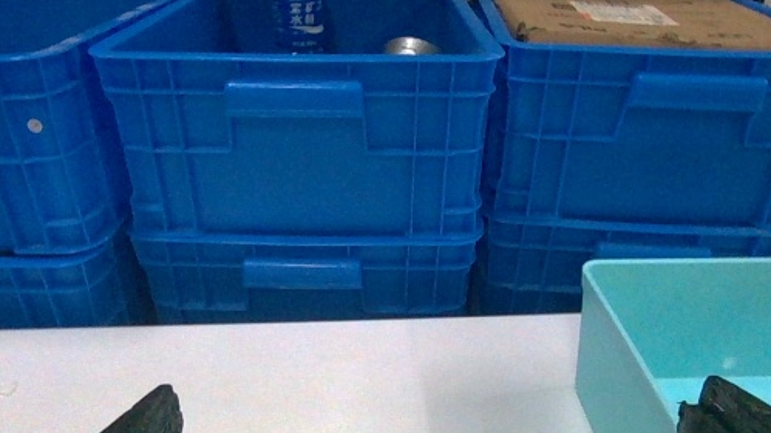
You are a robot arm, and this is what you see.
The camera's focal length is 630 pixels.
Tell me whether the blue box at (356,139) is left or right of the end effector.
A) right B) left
B
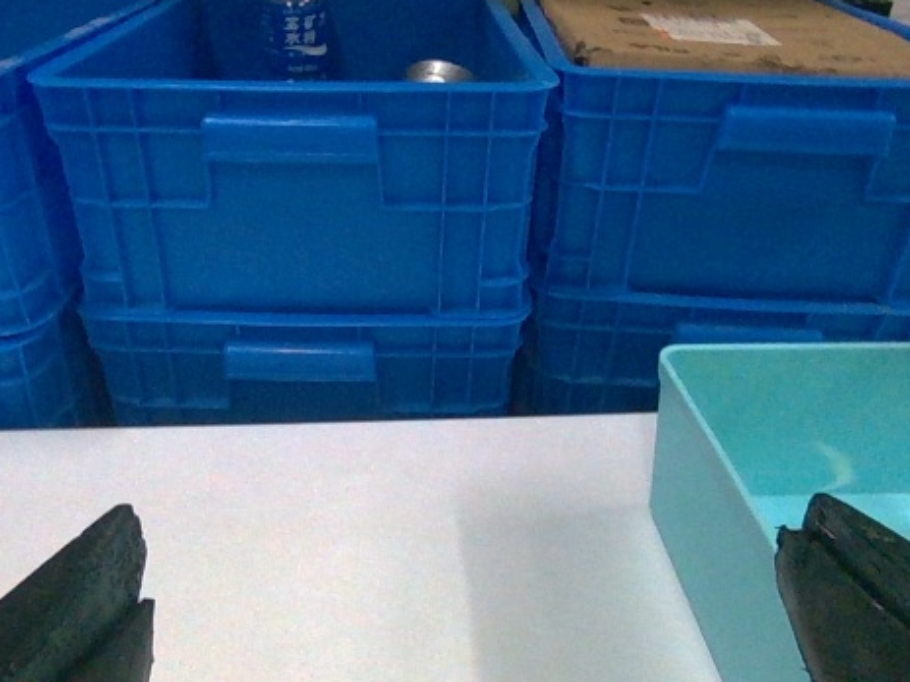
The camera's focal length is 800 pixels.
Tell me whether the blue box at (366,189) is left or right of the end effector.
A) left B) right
A
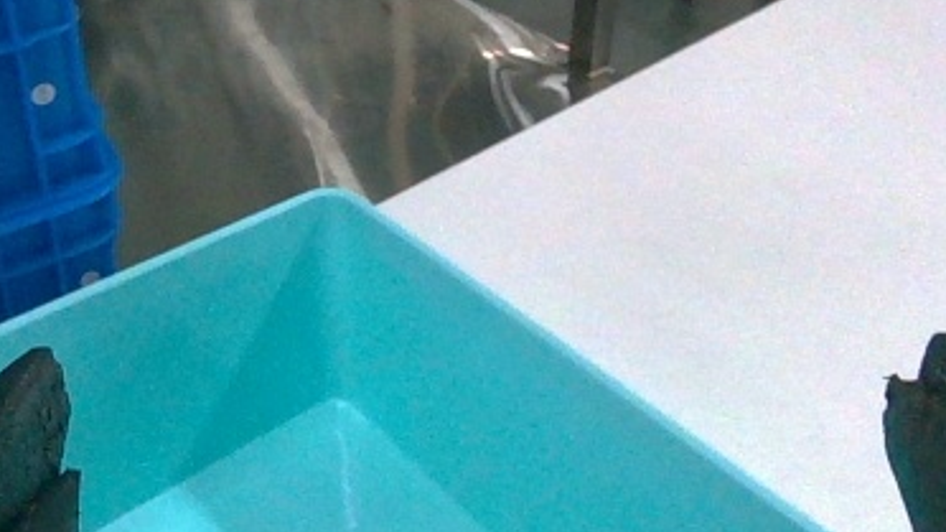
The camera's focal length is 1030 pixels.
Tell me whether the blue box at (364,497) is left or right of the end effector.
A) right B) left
B
